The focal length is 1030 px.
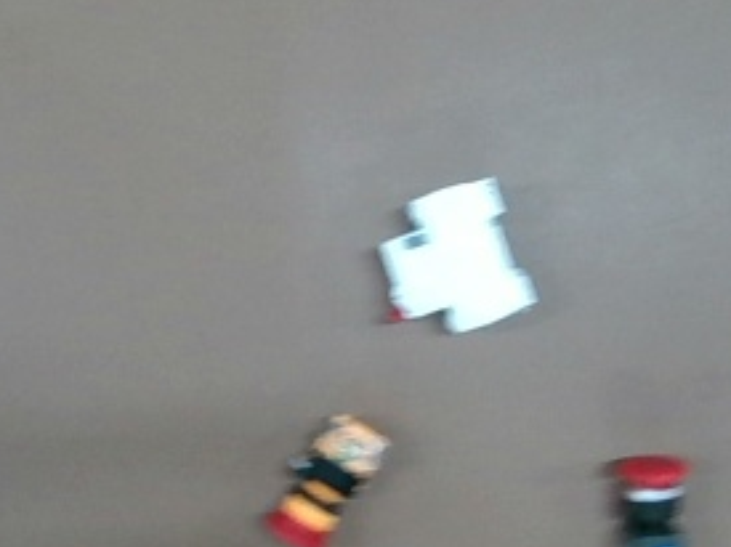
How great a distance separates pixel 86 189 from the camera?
59.8 cm

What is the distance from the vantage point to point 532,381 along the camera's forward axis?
59.4cm

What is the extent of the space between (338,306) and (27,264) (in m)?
0.181

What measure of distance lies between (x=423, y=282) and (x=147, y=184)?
17.0 centimetres

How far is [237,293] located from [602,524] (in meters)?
0.252

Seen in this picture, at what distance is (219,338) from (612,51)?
278 mm

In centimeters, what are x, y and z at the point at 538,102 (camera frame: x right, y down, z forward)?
(9.9, -9.6, 59.5)

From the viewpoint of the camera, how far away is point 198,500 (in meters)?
0.597

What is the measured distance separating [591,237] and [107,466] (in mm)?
311

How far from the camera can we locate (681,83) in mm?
593

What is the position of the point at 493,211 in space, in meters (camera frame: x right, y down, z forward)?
(0.073, -0.035, 0.595)

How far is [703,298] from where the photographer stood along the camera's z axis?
0.592m

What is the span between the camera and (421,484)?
23.44 inches

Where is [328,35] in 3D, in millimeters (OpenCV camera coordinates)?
(-21, -133, 597)

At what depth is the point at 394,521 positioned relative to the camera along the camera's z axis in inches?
23.45

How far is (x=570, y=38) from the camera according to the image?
0.594 meters

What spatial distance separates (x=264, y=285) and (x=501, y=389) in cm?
14.9

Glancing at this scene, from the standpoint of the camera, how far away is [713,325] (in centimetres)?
59.2
